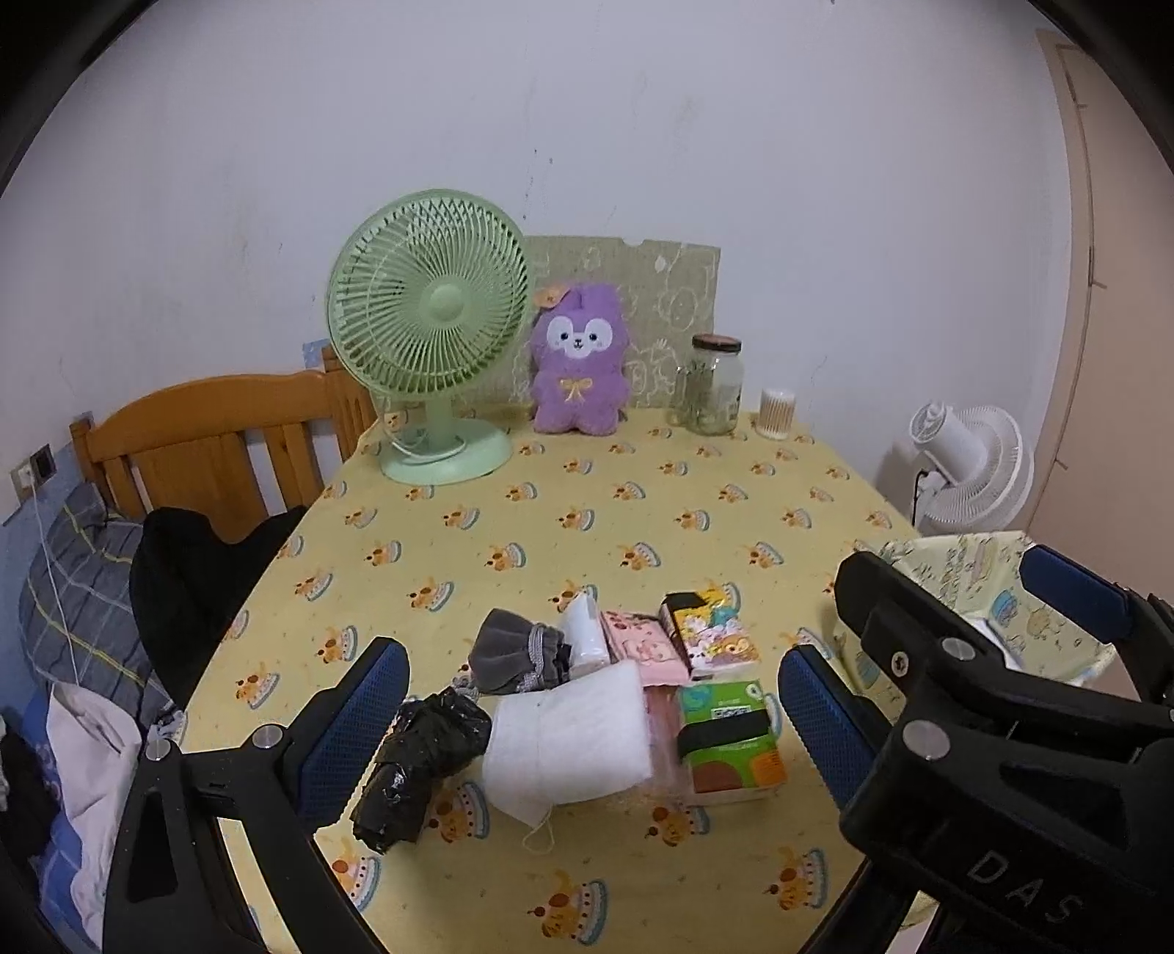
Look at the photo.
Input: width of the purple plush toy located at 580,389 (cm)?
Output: I'd estimate 12.1 centimeters.
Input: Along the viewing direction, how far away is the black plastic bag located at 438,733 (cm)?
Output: Approximately 21.6 centimeters.
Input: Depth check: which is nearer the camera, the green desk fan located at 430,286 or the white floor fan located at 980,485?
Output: I'd say the green desk fan.
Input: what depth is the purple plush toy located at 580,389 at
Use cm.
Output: It's 60.0 centimeters away.
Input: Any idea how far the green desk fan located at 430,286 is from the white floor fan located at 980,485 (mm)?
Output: About 910 millimeters apart.
